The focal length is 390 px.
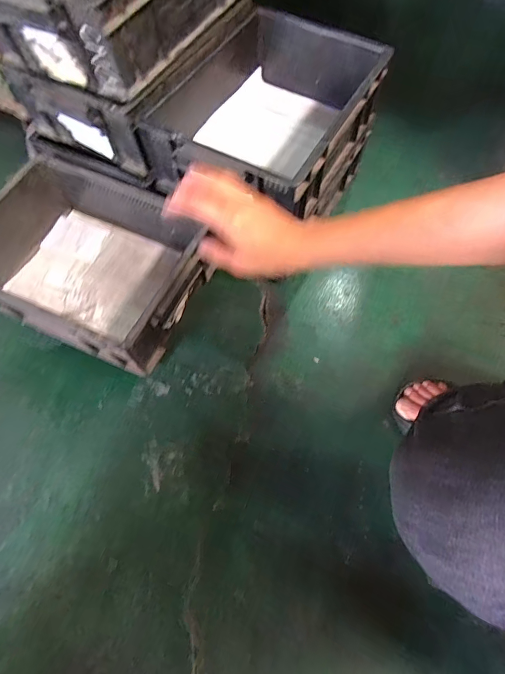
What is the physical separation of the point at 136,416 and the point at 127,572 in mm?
200

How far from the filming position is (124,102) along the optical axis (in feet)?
1.724

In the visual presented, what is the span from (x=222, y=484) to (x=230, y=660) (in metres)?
0.196

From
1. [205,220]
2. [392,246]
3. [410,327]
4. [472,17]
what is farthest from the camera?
[472,17]

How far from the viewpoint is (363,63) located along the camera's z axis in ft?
2.031

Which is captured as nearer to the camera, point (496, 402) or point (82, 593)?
point (496, 402)

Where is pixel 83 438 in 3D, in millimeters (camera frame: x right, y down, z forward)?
(-245, 149, 586)

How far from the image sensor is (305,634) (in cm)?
48.2

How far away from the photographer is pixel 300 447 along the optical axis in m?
0.559

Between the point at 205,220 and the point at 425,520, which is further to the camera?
the point at 205,220

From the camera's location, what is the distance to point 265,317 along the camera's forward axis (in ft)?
2.114

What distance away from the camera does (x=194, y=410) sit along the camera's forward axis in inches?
23.28

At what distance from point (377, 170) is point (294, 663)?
2.644 ft

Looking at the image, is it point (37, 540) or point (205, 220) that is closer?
point (205, 220)

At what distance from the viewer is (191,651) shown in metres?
0.468

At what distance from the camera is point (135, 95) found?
532mm

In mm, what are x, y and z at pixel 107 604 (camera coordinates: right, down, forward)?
(-175, 328, 489)

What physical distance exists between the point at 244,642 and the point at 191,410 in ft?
0.970

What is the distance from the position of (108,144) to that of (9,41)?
6.64 inches

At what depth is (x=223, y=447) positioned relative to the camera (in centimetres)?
56.3

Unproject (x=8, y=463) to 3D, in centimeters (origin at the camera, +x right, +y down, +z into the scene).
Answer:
(-34.7, 18.2, 58.0)

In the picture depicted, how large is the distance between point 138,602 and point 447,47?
1.565 metres

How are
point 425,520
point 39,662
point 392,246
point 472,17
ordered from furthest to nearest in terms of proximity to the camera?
point 472,17, point 39,662, point 392,246, point 425,520
